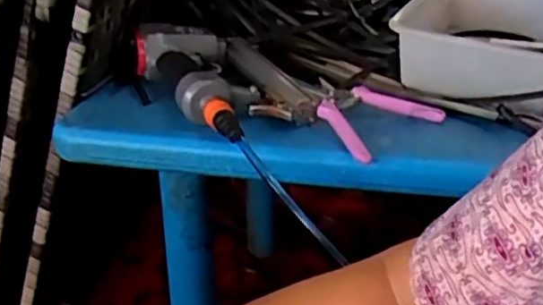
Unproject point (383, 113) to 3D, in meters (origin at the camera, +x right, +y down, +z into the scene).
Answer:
(0.122, -0.043, 0.709)

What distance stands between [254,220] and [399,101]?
649mm

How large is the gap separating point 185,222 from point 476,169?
0.33 m

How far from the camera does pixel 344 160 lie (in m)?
0.62

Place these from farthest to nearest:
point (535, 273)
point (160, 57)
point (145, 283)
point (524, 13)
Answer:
1. point (145, 283)
2. point (524, 13)
3. point (160, 57)
4. point (535, 273)

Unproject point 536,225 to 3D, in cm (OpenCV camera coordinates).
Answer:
(10.9, 3.0, 26.9)

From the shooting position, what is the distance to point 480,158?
64.5cm

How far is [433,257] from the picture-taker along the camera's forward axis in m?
0.33

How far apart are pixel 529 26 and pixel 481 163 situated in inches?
13.30

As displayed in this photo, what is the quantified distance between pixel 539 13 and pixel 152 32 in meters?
0.52

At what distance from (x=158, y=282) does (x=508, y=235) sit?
103.9 cm

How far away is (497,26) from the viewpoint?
906mm

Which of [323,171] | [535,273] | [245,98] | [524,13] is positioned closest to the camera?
[535,273]

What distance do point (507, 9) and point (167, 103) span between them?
0.50 m

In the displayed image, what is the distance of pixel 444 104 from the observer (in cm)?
70.2

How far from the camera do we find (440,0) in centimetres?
90.4

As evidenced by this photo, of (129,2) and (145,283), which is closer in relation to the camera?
(129,2)

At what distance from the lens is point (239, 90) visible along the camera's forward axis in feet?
2.24

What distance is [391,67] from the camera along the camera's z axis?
827 millimetres

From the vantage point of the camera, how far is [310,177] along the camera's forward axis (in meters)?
0.63

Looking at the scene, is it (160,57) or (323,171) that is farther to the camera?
(160,57)

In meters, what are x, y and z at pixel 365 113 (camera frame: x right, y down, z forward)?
(0.102, -0.043, 0.707)
